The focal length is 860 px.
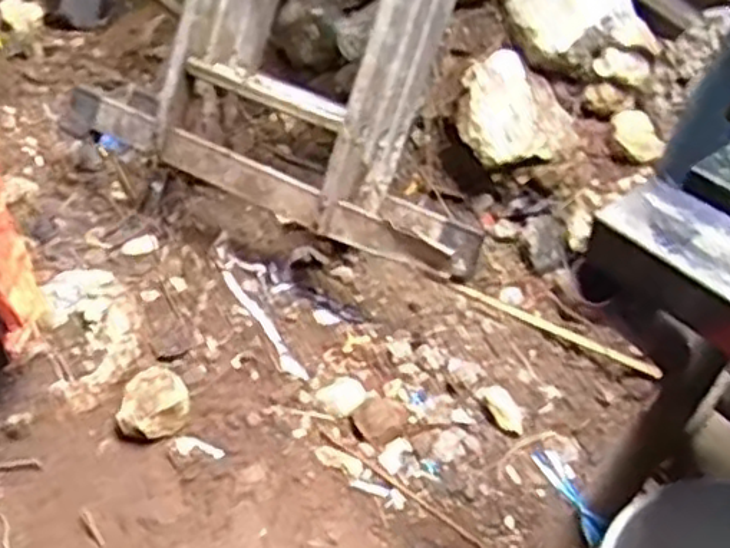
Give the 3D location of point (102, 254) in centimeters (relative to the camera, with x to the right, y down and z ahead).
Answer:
(-45.0, -3.3, 146.7)

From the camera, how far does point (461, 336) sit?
53.27 inches

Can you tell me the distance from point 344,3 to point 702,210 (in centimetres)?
125.3

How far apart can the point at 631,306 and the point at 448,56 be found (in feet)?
3.37

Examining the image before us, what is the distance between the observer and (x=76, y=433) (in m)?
1.20

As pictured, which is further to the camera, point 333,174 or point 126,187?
point 126,187

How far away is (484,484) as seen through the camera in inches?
46.14

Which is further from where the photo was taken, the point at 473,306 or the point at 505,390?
the point at 473,306

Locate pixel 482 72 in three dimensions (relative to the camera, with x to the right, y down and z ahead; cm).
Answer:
(21.1, -36.2, 153.8)

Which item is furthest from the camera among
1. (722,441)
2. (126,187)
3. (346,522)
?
(126,187)

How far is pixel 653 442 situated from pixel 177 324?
2.572ft

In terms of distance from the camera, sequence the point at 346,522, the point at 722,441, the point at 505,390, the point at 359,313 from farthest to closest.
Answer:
the point at 359,313, the point at 505,390, the point at 346,522, the point at 722,441

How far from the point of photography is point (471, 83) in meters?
1.54

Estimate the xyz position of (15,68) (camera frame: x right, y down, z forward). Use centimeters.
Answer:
(-78.9, -46.4, 192.7)

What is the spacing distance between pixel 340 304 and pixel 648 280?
82.2 centimetres

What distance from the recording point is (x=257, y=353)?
1337mm

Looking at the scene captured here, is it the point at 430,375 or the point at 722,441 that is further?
the point at 430,375

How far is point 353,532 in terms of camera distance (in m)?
1.08

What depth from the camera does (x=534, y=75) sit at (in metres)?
1.54

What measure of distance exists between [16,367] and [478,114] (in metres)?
0.85

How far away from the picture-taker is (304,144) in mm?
1755

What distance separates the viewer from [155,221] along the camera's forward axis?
4.996ft

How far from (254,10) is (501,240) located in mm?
592
